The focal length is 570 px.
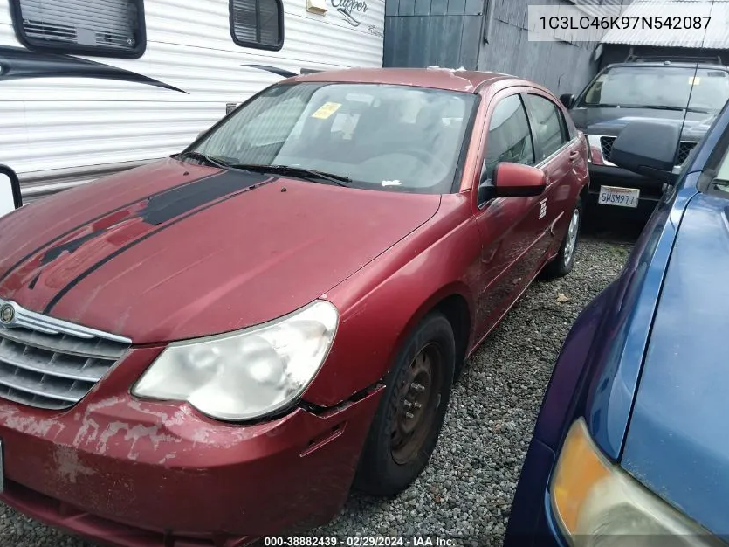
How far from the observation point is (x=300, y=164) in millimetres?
2583

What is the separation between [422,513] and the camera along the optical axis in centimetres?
215

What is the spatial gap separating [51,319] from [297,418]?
0.77 metres

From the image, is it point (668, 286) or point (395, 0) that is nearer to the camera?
point (668, 286)

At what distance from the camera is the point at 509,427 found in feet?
8.91

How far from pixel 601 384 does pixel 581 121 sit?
5737 millimetres

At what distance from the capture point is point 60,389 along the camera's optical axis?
1541 mm

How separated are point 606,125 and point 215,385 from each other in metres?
5.51

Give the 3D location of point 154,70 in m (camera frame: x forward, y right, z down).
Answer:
(4.37, -1.62, -1.56)

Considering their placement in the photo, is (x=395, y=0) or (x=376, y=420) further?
(x=395, y=0)

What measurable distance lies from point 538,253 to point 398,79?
1.38 meters

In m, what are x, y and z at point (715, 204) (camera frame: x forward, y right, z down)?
(1.74, 1.08, -0.21)

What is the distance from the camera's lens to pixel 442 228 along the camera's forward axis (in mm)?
2155

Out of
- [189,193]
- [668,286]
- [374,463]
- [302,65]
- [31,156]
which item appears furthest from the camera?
[302,65]

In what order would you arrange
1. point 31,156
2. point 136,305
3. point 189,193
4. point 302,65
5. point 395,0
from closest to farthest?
point 136,305 → point 189,193 → point 31,156 → point 302,65 → point 395,0

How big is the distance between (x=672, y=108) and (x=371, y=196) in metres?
5.42

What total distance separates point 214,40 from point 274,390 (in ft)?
13.8

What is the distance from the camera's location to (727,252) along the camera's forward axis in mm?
1417

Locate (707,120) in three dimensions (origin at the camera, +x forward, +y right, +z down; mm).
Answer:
(5867, 3547, -1584)

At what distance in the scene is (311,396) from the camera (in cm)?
154

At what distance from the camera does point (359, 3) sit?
22.8 feet

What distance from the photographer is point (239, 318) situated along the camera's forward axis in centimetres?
155

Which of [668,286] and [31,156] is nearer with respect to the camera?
[668,286]
